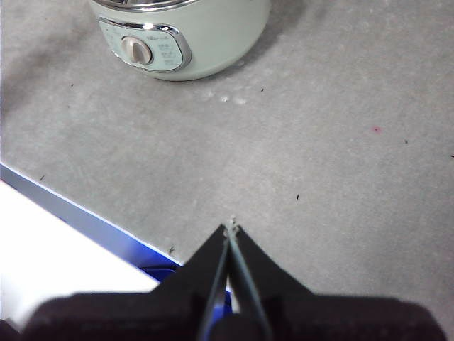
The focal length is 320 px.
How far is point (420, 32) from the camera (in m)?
0.45
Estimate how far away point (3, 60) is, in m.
0.54
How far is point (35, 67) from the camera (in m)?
0.53
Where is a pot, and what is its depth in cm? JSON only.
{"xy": [184, 35], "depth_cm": 38.2}
